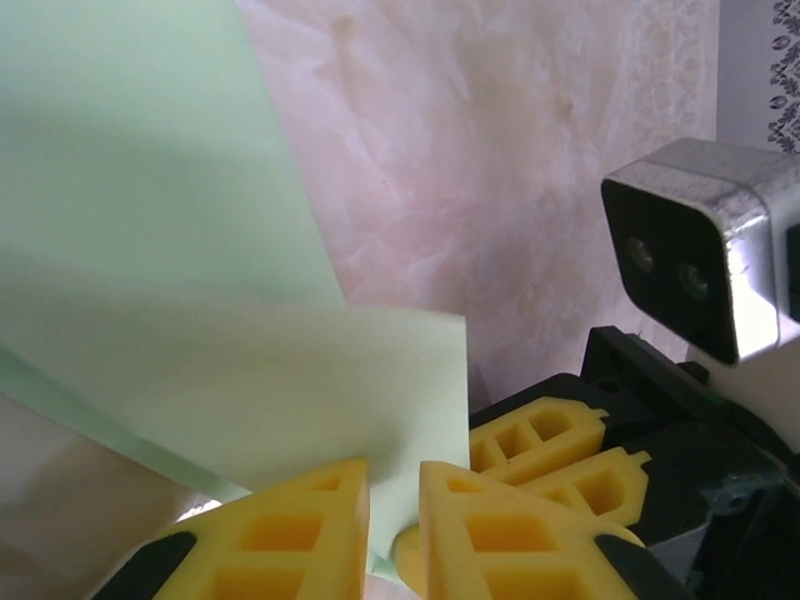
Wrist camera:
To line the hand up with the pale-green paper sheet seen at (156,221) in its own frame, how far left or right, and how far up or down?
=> The in-plane displacement from the gripper axis to the pale-green paper sheet seen at (156,221) amounts to 4.2 centimetres to the left and 4.7 centimetres up.
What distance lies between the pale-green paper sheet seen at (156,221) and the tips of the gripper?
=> The fingertips are 6.5 centimetres from the pale-green paper sheet seen at (156,221).
